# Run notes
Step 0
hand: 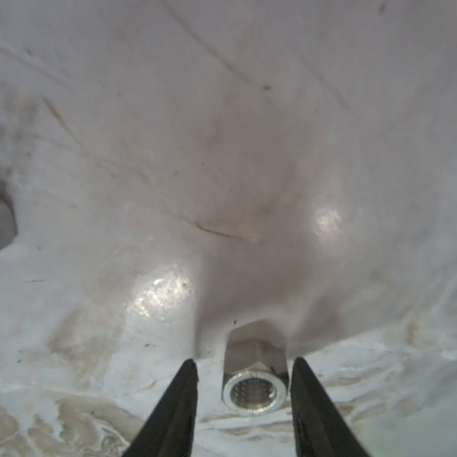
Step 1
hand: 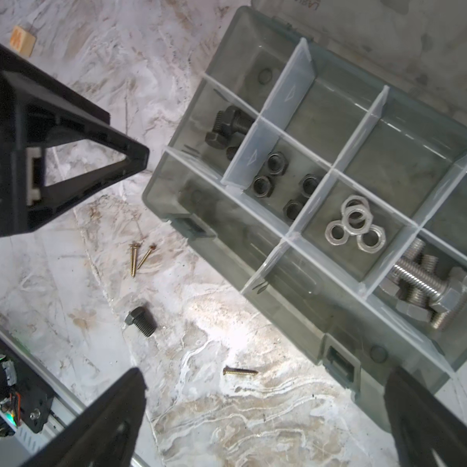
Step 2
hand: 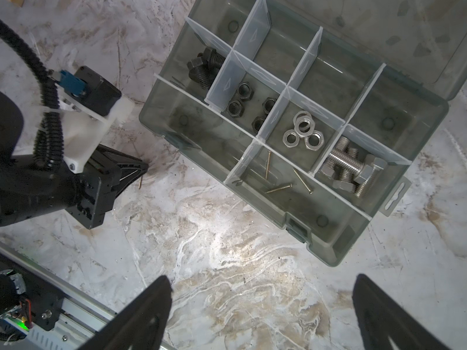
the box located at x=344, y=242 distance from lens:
22.5 centimetres.
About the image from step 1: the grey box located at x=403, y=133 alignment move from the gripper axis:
12.3 centimetres to the right, 5.6 centimetres up.
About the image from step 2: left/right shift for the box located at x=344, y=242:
9.6 centimetres to the right.
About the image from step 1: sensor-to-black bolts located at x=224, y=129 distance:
26.7 centimetres.
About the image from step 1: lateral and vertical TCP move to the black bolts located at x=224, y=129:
3.9 centimetres to the left, 5.4 centimetres up.
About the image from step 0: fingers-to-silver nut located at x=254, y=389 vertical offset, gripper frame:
0.5 centimetres down.
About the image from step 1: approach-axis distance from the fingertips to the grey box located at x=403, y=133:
17.9 centimetres.
